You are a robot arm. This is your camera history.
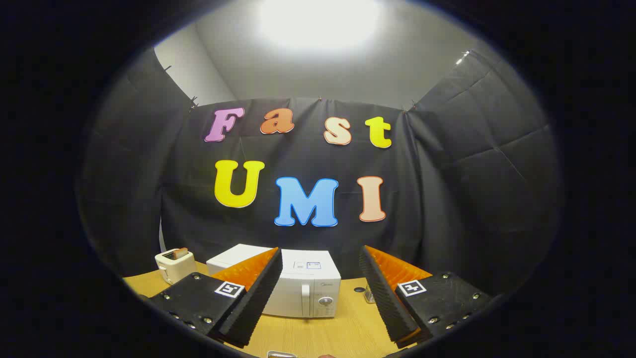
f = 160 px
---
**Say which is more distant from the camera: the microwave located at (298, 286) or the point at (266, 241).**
point at (266, 241)

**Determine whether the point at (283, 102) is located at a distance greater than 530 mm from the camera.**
yes

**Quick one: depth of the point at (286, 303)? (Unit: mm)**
339

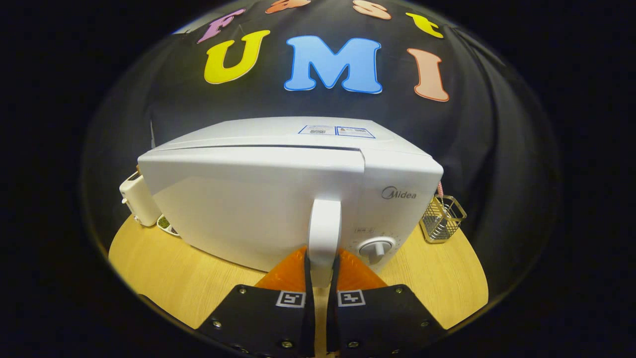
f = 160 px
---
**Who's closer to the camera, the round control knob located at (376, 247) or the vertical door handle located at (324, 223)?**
vertical door handle

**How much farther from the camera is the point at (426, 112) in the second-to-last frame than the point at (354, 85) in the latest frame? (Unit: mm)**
366

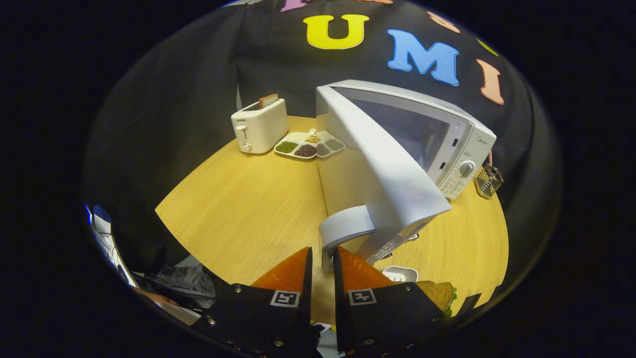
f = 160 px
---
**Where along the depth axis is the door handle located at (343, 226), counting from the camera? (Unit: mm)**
109

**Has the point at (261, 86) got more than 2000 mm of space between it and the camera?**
no

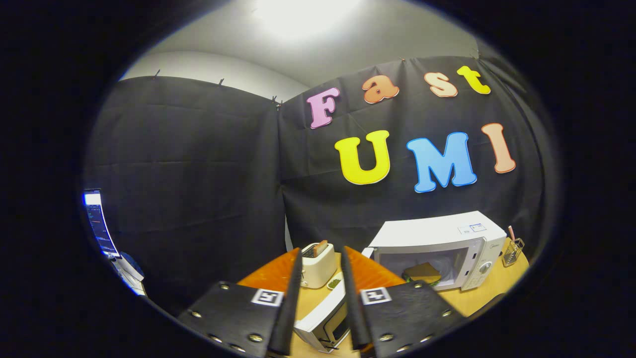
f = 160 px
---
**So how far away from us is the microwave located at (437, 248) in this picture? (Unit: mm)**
291

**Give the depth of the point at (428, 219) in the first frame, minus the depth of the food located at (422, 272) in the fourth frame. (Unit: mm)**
324

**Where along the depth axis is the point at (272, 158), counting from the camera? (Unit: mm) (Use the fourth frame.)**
1068

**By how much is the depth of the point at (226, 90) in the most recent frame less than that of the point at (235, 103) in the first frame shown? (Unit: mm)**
200

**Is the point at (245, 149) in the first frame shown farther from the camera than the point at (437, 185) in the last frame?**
yes

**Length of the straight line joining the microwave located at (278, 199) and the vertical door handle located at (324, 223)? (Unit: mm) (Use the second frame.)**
42

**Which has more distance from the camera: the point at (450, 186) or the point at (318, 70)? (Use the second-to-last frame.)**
point at (318, 70)

